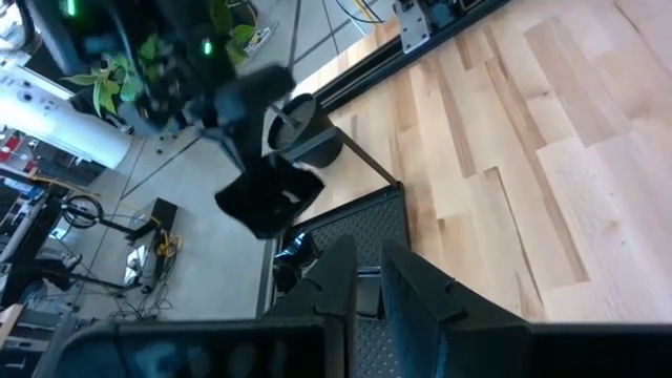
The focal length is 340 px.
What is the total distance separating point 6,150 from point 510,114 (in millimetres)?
5560

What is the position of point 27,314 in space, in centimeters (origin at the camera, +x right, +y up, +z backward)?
(-217.3, -85.5, -235.1)

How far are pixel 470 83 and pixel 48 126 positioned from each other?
5.346 meters

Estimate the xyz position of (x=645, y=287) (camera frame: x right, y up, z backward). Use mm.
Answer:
(253, -79, -278)

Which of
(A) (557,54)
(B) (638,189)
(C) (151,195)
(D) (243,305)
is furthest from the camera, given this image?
(C) (151,195)

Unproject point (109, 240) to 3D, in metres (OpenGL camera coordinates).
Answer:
(-2.505, -0.535, -3.681)

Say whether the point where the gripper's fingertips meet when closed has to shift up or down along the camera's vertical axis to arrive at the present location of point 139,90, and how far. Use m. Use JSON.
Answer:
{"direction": "up", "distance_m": 0.101}

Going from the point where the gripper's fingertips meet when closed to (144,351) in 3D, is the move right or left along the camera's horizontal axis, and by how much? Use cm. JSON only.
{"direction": "left", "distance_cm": 3.1}

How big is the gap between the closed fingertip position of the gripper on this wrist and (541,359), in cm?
7.4

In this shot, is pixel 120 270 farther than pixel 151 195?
No

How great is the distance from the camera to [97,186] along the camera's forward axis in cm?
518.1

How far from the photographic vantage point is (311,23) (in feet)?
10.506

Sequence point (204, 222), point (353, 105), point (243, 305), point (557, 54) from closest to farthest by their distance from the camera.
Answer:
point (557, 54) → point (353, 105) → point (243, 305) → point (204, 222)

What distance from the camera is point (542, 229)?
349 mm

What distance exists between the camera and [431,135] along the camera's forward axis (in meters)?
0.503

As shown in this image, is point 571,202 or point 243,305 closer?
point 571,202

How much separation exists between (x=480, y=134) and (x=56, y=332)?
307.6cm

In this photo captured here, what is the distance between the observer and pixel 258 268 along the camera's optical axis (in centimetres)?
209.0

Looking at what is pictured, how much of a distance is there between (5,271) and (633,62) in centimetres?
355.9

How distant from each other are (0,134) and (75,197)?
91.68 inches

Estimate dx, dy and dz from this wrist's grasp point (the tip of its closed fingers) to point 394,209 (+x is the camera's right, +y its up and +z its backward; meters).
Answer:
(0.068, -0.005, -0.371)

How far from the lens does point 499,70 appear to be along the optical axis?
18.67 inches

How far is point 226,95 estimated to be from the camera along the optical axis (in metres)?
0.261

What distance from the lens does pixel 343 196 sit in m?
0.569

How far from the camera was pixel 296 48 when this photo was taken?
315.9cm

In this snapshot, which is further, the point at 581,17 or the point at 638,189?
the point at 581,17

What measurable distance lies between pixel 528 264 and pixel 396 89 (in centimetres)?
37.7
